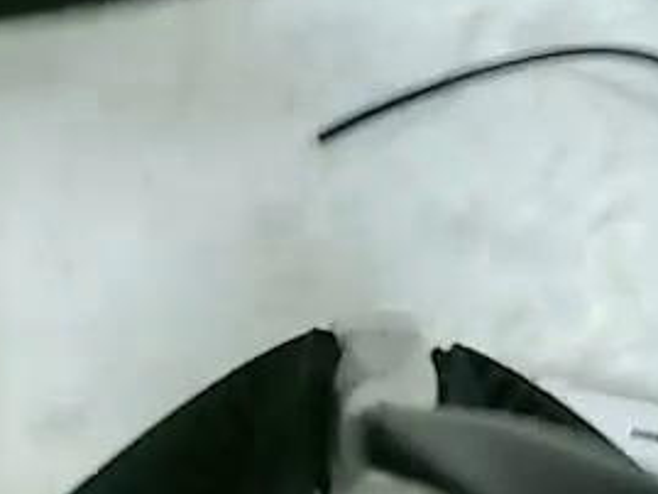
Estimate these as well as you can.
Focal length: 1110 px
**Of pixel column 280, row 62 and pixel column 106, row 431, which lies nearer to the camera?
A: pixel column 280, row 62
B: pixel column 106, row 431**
B

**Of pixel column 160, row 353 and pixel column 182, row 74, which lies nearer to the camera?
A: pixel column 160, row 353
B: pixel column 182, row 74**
A

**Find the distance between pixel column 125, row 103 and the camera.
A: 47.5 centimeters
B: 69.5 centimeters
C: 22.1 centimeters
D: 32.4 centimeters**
D

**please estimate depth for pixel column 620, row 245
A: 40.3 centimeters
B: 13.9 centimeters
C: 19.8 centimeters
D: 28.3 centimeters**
D

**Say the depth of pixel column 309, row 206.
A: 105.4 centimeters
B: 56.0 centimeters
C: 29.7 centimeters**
C

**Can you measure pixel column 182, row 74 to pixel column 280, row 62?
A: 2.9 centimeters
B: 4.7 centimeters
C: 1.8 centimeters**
A

